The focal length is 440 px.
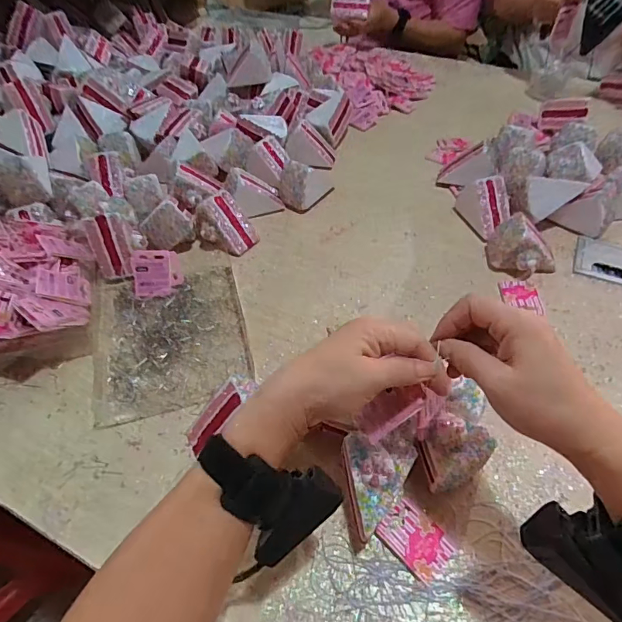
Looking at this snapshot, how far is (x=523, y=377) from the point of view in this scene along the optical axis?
274 millimetres

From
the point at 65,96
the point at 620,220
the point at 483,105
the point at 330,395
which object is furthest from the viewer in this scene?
the point at 483,105

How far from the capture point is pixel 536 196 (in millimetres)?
610

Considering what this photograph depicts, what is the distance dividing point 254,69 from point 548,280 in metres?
0.617

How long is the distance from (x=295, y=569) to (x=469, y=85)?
0.969m

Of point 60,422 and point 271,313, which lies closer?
point 60,422

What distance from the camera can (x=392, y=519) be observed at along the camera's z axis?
39.6 cm

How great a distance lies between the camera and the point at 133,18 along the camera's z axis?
3.290 feet

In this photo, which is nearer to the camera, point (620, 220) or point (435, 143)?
point (620, 220)

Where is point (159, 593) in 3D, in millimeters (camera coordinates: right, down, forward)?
(-87, 162, 250)

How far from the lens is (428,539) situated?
1.273ft

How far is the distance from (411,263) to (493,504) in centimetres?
32.1

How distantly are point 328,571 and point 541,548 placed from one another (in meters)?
0.183

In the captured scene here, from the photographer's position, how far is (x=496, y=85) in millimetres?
927

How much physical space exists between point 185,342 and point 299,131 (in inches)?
16.15

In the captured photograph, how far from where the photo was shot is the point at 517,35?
1.023 m

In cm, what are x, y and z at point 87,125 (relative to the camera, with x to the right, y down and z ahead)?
(-38.3, -31.8, 75.1)

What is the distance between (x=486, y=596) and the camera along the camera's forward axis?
364 mm

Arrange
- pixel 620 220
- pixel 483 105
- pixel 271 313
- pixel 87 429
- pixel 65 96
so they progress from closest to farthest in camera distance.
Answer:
pixel 87 429
pixel 271 313
pixel 620 220
pixel 65 96
pixel 483 105

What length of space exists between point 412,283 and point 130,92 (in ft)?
2.101

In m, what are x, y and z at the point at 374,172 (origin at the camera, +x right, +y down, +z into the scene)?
(0.108, -0.237, 0.750)

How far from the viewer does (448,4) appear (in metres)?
1.061

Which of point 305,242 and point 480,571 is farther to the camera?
point 305,242
